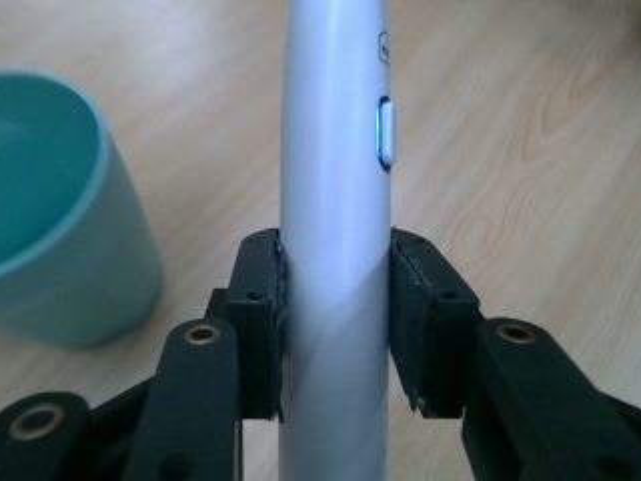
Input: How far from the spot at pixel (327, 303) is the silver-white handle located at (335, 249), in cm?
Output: 1cm
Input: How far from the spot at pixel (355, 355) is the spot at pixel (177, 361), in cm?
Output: 4cm
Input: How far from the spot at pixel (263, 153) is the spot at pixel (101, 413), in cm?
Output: 22cm
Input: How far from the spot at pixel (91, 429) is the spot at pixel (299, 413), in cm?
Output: 4cm
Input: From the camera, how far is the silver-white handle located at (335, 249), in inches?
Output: 4in
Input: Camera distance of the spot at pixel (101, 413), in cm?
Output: 6cm
